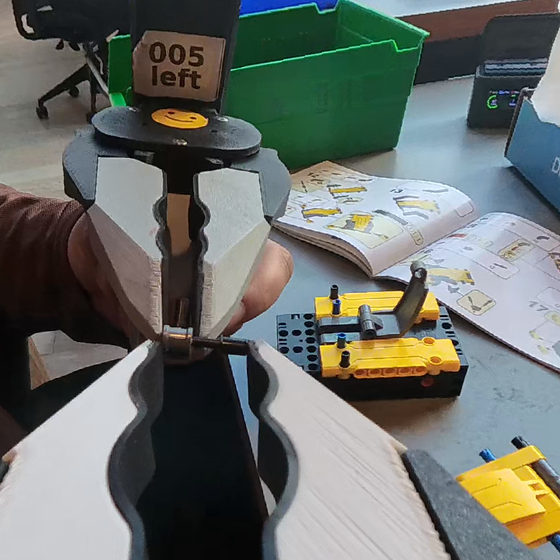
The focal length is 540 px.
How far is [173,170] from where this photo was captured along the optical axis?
9.49 inches

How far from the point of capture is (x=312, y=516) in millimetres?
78

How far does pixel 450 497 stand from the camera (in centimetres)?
8.6

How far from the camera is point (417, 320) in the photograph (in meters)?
0.346

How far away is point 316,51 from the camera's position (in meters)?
0.756

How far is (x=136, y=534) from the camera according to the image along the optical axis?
71 mm
